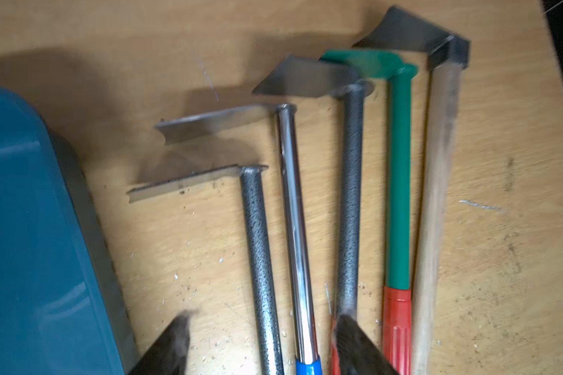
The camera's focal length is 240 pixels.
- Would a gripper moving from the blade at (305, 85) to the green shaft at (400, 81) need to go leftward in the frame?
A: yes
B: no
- B
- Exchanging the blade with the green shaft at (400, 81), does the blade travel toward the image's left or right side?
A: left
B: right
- B
